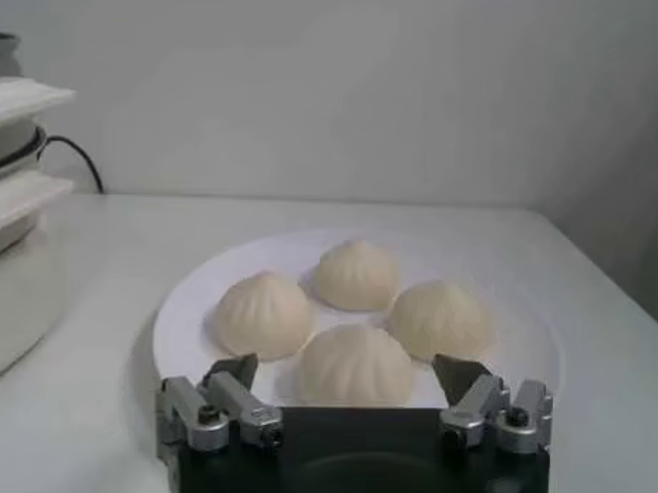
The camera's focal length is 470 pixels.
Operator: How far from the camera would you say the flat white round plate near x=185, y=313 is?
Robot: 38.5 cm
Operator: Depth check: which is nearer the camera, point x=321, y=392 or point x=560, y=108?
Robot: Point x=321, y=392
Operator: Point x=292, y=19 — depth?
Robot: 56.0 cm
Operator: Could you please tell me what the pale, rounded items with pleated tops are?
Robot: Steamed buns
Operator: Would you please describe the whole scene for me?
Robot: A round white plate holding four pale, pleated buns sits on a white surface in front of a plain, light grey wall. A black and silver gripper reaches in from the bottom of the view. At the left edge, part of a whitish, tiered object is visible, with a thin black cord near it.
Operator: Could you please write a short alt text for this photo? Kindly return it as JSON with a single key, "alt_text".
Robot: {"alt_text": "Four pleated buns on a round white plate, seen from behind a black and silver robot gripper."}
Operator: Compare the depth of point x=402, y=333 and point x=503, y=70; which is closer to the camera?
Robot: Point x=402, y=333
